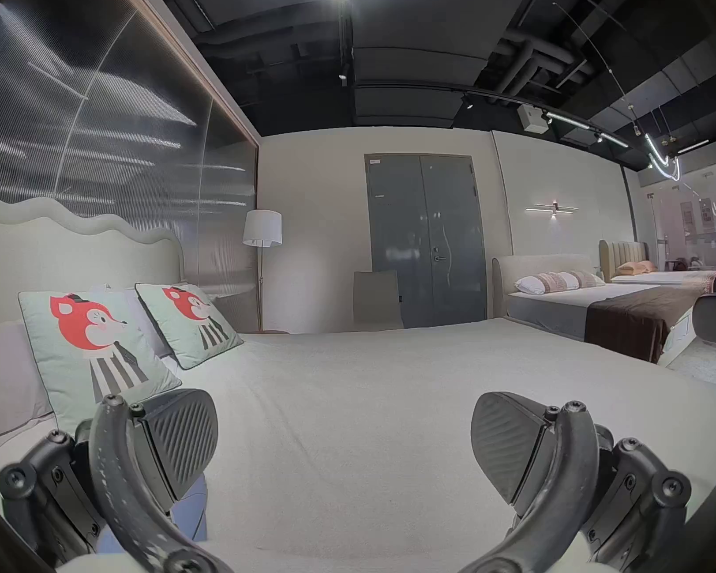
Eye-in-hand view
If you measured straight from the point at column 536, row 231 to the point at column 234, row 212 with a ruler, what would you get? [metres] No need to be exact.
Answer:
3.8 m
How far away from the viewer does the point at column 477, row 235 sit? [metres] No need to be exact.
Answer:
2.9 m
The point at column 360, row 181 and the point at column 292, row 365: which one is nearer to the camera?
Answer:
the point at column 292, row 365
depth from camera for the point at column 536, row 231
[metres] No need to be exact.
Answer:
2.9 m
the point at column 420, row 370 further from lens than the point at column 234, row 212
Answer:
no
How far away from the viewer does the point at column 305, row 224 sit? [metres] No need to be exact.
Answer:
2.8 m
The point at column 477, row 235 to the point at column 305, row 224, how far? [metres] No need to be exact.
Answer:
2.1 m
